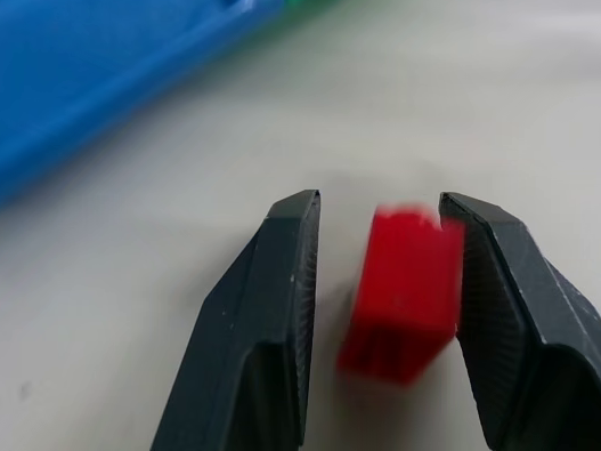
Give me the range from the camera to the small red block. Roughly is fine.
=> 7 centimeters
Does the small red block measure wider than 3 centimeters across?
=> Nope
